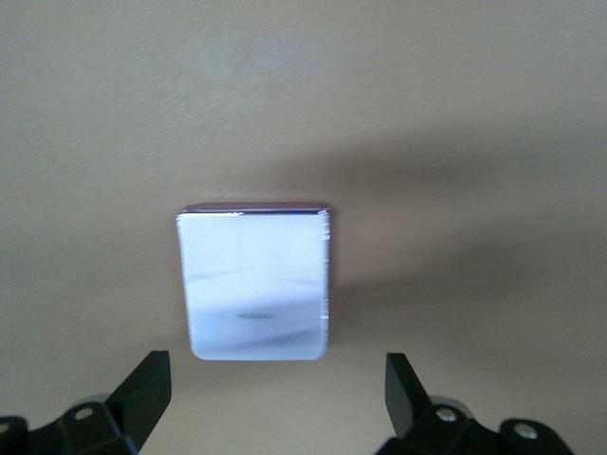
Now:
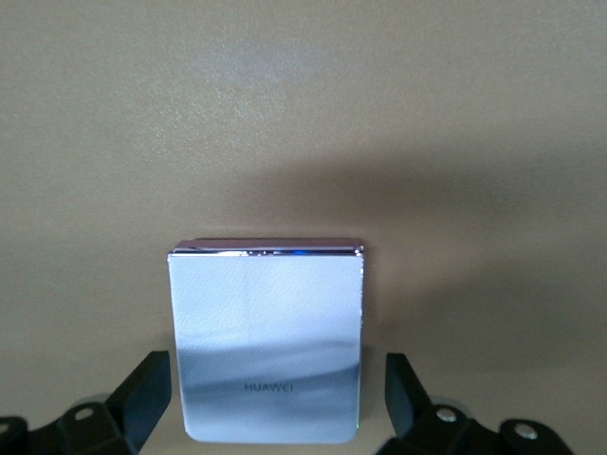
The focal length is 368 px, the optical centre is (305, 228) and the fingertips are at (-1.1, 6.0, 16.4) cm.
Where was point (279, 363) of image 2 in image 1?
[264, 297]
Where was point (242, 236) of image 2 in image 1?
[234, 201]
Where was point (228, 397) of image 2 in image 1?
[225, 324]
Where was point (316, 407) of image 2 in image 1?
[293, 332]
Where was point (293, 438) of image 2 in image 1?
[277, 356]
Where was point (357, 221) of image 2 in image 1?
[326, 190]
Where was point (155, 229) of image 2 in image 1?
[166, 197]
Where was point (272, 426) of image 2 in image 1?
[260, 346]
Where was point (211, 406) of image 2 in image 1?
[214, 331]
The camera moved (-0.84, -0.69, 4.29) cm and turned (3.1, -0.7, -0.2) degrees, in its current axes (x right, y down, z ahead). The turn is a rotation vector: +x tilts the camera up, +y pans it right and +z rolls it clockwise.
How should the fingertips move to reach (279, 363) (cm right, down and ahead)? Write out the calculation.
Match in image 1: (264, 297)
Lens distortion: small
Corrected for the turn = (264, 297) rotated by (-3.1, 0.7, 0.2) degrees = (268, 318)
Shift in y = 318 - 363 = -45 px
Pixels from centre = 318 - 228 = 90 px
Depth = (focal length * move down - pixels from centre * move ahead) / shift = (368 * (-0.69) - 90 * 4.29) / (-45) = (-253.92 - 386.1) / (-45) = -640.02 / (-45) = 14.2 cm
Right of the camera = (x - centre x) * depth / focal length = (279 - 305) * 14.2 / 368 = -1.0 cm
Down from the camera = (y - centre y) * depth / focal length = (363 - 228) * 14.2 / 368 = 5.2 cm
Offset = (right, down, depth) - fingertips = (-1.0, 5.2, 14.2) - (-1.1, 6.0, 16.4) = (0.1, -0.8, -2.2) cm
Between the fingers? yes
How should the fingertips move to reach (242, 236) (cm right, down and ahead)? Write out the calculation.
Match in image 1: (234, 201)
Lens distortion: small
Corrected for the turn = (234, 201) rotated by (-3.1, 0.7, 0.2) degrees = (239, 221)
Shift in y = 221 - 236 = -15 px
Pixels from centre = 221 - 228 = -7 px
Depth = (focal length * move down - pixels from centre * move ahead) / shift = (368 * (-0.69) - (-7) * 4.29) / (-15) = (-253.92 - (-30.03)) / (-15) = -223.89 / (-15) = 14.9 cm
Right of the camera = (x - centre x) * depth / focal length = (242 - 305) * 14.9 / 368 = -2.6 cm
Down from the camera = (y - centre y) * depth / focal length = (236 - 228) * 14.9 / 368 = 0.3 cm
Offset = (right, down, depth) - fingertips = (-2.6, 0.3, 14.9) - (-1.1, 6.0, 16.4) = (-1.5, -5.7, -1.5) cm
Between the fingers? no
